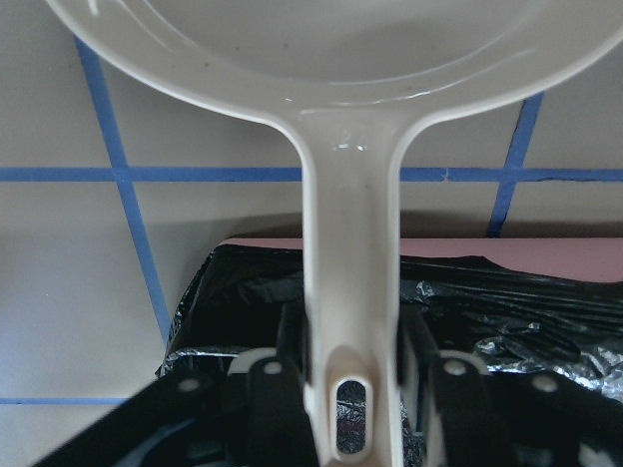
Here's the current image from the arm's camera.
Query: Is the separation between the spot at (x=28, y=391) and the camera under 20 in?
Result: Yes.
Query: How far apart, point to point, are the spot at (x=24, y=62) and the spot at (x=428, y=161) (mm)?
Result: 222 mm.
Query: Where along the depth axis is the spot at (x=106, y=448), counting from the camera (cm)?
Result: 8.3 cm.
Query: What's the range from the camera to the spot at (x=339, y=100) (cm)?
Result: 16.0 cm.
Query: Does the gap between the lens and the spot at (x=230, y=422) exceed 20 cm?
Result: No.
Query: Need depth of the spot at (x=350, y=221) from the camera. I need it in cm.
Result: 14.9 cm.
